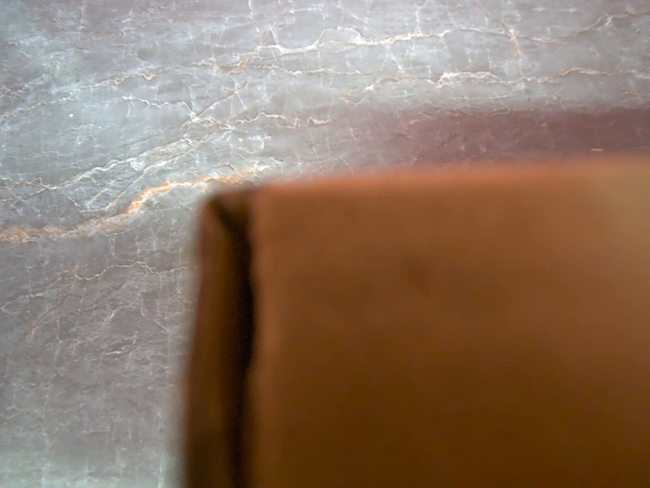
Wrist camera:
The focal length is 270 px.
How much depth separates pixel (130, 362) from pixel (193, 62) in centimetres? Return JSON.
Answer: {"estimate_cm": 5.9}
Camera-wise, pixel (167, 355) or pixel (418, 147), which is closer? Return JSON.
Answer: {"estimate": "pixel (167, 355)"}
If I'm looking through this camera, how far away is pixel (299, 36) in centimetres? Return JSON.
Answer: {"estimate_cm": 20.6}
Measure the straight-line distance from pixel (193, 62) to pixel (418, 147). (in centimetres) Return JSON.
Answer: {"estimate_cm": 17.4}
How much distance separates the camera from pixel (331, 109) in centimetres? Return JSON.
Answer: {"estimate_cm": 18.7}
